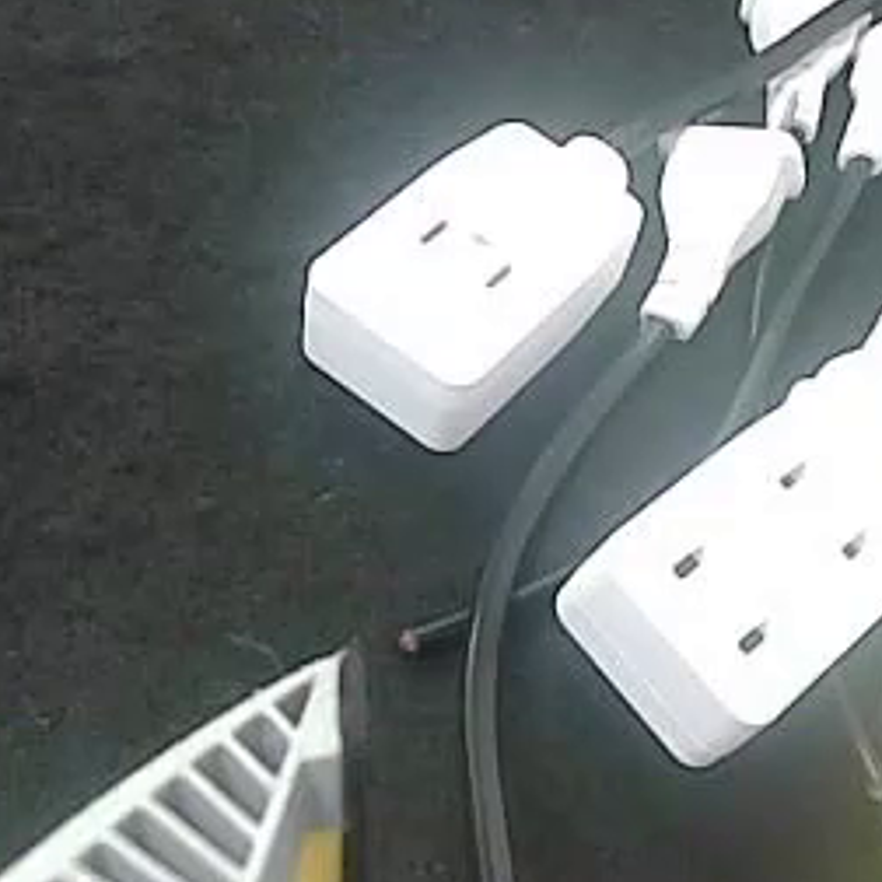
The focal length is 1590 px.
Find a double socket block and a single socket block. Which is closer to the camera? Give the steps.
Double socket block: at (761, 582), depth ~ 19.6 cm
Single socket block: at (474, 285), depth ~ 22.4 cm
Depths: 19.6 < 22.4
Closer: double socket block
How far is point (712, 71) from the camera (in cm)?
29.7
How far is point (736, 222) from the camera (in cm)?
25.6
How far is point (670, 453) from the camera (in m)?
0.241
